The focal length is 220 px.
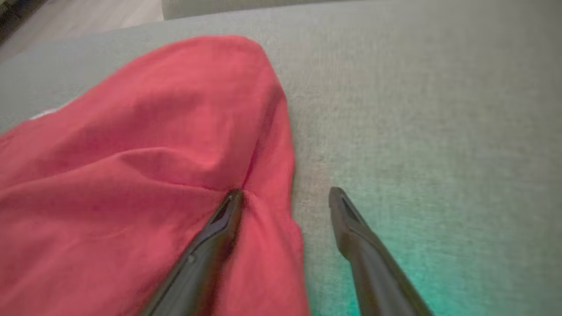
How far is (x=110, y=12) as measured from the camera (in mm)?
1315

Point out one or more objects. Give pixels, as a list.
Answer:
- red garment [131, 153]

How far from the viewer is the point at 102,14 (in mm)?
1336
